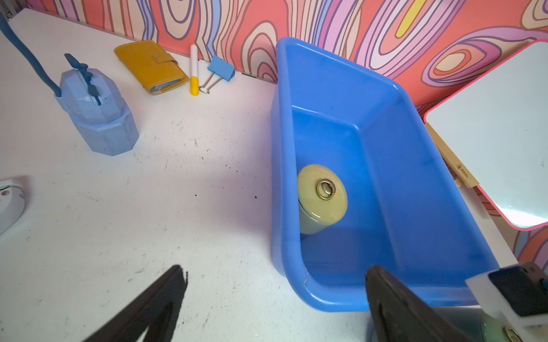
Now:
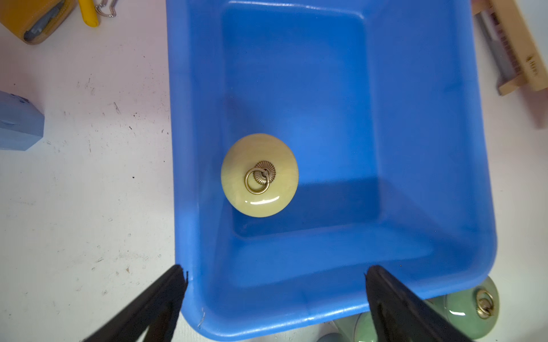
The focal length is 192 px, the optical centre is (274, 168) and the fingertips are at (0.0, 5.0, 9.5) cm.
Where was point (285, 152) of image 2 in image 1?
[338, 179]
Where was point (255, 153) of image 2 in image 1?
[321, 173]
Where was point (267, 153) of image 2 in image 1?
[328, 175]
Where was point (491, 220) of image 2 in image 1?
[485, 245]
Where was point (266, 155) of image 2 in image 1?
[328, 176]
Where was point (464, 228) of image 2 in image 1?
[469, 256]
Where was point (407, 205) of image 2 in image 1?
[414, 248]
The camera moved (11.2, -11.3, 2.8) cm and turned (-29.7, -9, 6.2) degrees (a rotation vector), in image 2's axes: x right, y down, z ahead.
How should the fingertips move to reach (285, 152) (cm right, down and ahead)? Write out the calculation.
In image 1: (338, 179)
Lens distortion: small
Corrected for the turn = (338, 179) rotated by (29.7, 9, -6.2) degrees = (380, 58)
Shift in x = 380 − 285 = 95 px
Pixels from centre = 380 − 274 = 106 px
Depth = (focal length × move right − pixels from centre × move ahead) ÷ shift = (192 × 11.2 − 106 × 2.8) ÷ 95 = (2150.4 − 296.8) ÷ 95 = 1853.6 ÷ 95 = 19.5 cm
Right of the camera = (x − centre x) × depth ÷ focal length = (285 − 274) × 19.5 ÷ 192 = 1.1 cm
Down from the camera = (y − centre y) × depth ÷ focal length = (152 − 168) × 19.5 ÷ 192 = -1.6 cm
Offset = (right, down, depth) − fingertips = (1.1, -1.6, 19.5) − (0.0, 5.0, 9.5) = (1.1, -6.6, 10.0) cm
Would the fingertips close on that exact spot? no
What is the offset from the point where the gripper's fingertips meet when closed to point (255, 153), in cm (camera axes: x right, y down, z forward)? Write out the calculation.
In image 1: (321, 173)
Lens distortion: small
Corrected for the turn = (321, 173) rotated by (29.7, 9, -6.2) degrees = (359, 53)
Shift in x = 359 − 255 = 104 px
Pixels from centre = 359 − 274 = 85 px
Depth = (focal length × move right − pixels from centre × move ahead) ÷ shift = (192 × 11.2 − 85 × 2.8) ÷ 104 = (2150.4 − 238) ÷ 104 = 1912.4 ÷ 104 = 18.4 cm
Right of the camera = (x − centre x) × depth ÷ focal length = (255 − 274) × 18.4 ÷ 192 = -1.8 cm
Down from the camera = (y − centre y) × depth ÷ focal length = (153 − 168) × 18.4 ÷ 192 = -1.4 cm
Offset = (right, down, depth) − fingertips = (-1.8, -1.4, 18.4) − (0.0, 5.0, 9.5) = (-1.8, -6.4, 8.9) cm
Would the fingertips close on that exact spot? no
